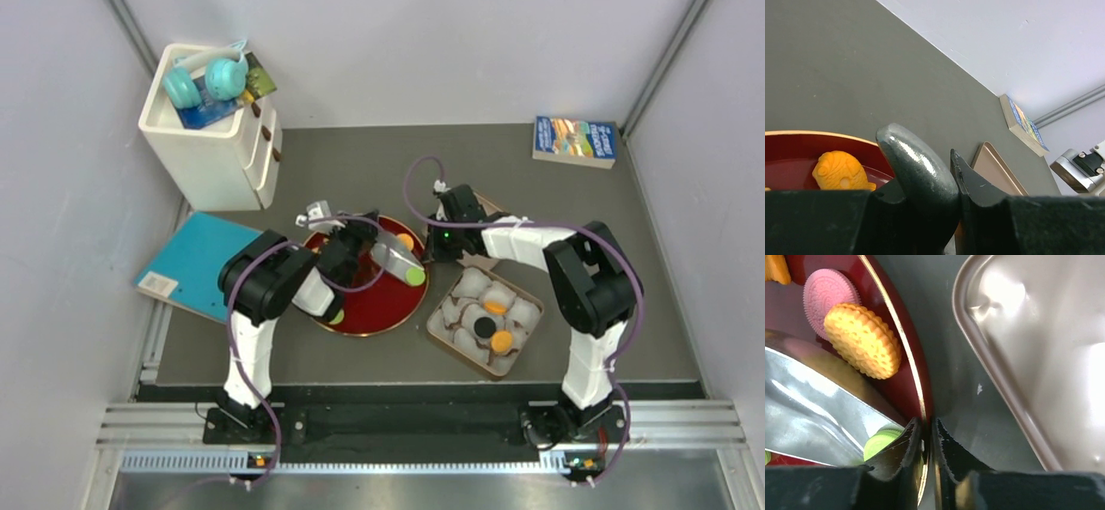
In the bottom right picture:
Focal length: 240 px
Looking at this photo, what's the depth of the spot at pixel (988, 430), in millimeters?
Its depth is about 142mm.
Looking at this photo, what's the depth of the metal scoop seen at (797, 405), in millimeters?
Its depth is about 163mm.
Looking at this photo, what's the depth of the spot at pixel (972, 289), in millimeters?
Its depth is about 120mm.
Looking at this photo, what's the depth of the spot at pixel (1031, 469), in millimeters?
Its depth is about 138mm.
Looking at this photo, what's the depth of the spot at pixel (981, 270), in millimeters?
Its depth is about 116mm.
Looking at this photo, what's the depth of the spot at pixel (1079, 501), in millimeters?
Its depth is about 31mm.
